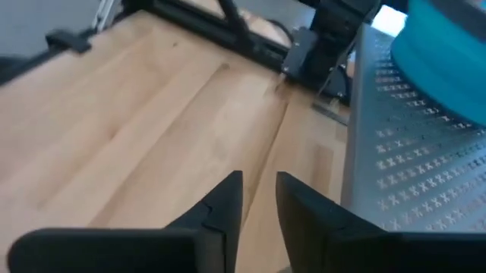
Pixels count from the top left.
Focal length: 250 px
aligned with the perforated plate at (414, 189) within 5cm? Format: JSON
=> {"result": false}
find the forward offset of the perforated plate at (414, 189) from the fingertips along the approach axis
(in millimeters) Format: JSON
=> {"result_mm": 43}
